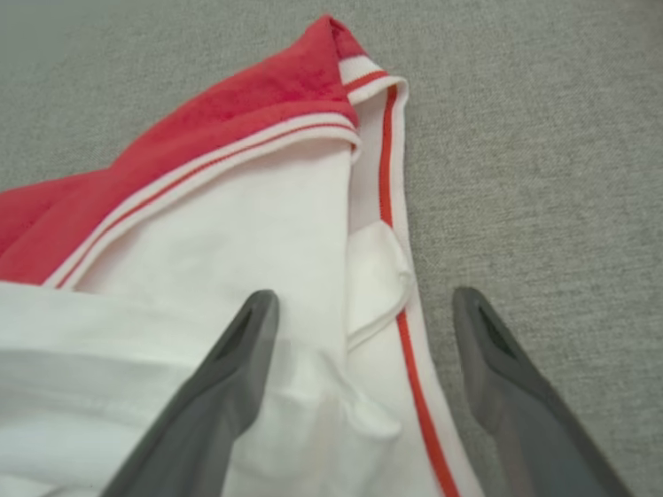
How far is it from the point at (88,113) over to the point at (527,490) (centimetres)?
about 22.1 centimetres
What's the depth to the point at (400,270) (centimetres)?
about 10.9 centimetres
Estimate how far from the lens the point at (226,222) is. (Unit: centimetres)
about 11.5 centimetres
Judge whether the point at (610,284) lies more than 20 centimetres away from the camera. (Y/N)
N
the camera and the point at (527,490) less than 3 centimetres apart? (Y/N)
N
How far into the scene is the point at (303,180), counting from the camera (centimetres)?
about 11.6 centimetres
